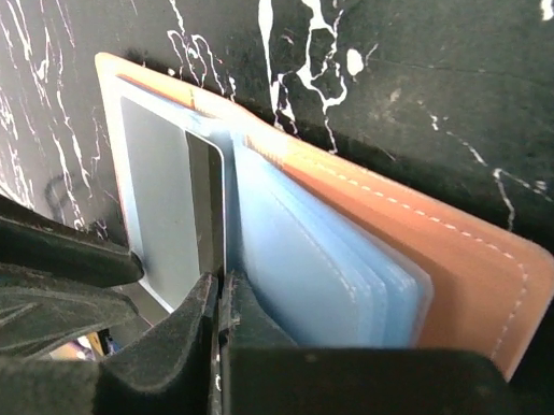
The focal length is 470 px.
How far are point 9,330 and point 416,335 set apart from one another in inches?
5.84

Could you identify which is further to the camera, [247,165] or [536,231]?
[247,165]

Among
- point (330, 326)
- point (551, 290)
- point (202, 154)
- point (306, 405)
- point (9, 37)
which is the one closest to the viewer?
point (306, 405)

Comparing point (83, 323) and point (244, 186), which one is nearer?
point (244, 186)

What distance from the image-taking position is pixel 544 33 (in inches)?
2.70

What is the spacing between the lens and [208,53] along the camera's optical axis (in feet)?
0.42

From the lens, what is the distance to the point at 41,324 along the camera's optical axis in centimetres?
16.7

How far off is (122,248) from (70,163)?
0.10 m

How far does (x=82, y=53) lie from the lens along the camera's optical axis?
19.4cm

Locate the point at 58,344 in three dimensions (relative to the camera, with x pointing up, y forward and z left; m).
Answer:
(-0.054, 0.177, 0.087)

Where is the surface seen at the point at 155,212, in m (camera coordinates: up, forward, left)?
(-0.002, 0.169, 0.045)

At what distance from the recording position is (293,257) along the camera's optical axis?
11.3cm

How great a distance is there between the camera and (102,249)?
0.601ft

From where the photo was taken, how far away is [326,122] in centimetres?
10.4

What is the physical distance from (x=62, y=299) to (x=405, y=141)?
13.1 cm

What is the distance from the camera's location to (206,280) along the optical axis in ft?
0.44

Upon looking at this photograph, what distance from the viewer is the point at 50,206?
336 mm

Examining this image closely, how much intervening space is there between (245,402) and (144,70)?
0.14 metres

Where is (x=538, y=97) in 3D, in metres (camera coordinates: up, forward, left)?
(0.016, 0.072, -0.038)

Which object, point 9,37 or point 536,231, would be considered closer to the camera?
point 536,231

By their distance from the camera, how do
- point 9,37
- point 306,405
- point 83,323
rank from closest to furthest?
point 306,405 → point 83,323 → point 9,37

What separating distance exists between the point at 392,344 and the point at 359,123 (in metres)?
0.05

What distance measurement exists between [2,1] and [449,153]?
27.2 centimetres
